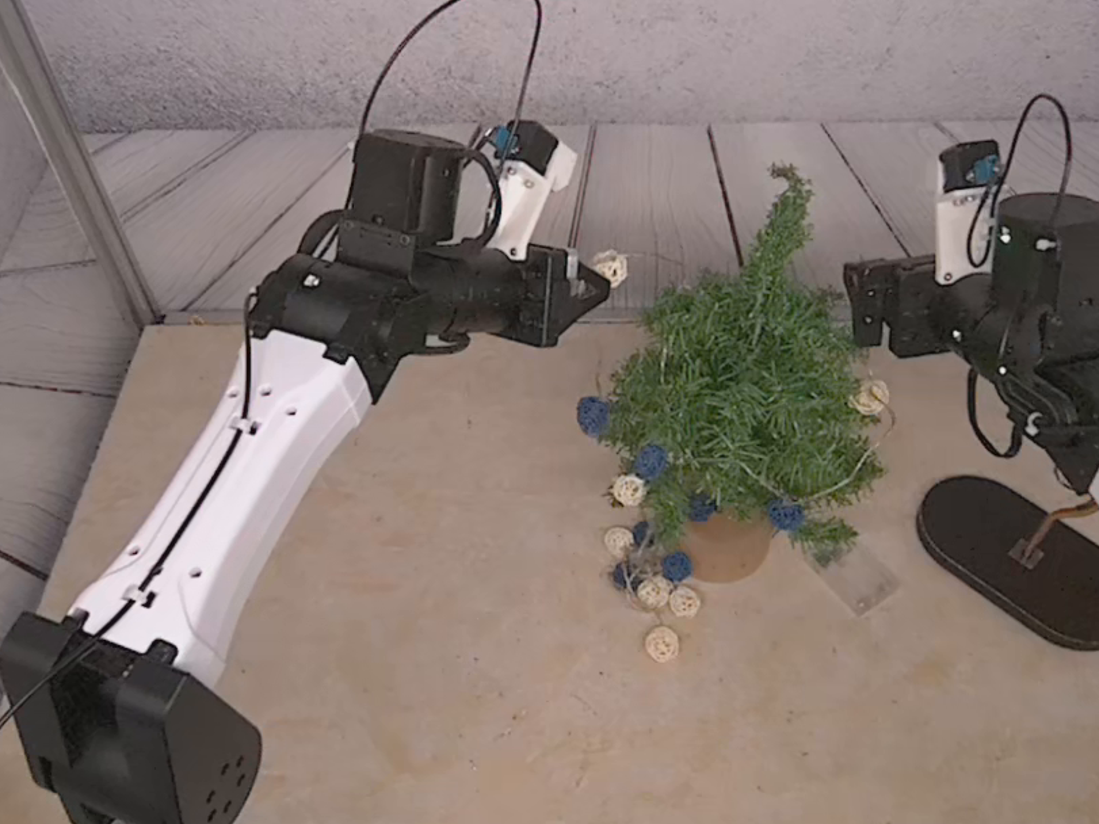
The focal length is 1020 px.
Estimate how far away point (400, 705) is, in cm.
92.2
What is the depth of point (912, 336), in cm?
72.1
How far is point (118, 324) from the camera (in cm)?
122.5
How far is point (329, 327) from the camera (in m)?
0.549
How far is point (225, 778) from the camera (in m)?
0.501
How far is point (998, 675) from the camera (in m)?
0.941
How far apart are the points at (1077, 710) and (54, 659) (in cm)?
84.4
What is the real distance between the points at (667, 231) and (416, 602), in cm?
51.1
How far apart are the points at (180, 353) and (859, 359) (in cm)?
81.3
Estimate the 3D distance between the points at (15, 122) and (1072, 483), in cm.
100.2
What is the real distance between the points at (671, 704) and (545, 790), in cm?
13.6
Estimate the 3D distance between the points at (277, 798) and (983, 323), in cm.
68.4
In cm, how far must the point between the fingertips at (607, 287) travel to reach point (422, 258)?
17.3
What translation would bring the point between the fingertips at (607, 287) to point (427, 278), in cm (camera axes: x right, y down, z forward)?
-11.6, 0.7, -13.0
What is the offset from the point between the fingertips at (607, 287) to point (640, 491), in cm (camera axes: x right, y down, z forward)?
3.2, 16.5, 12.3
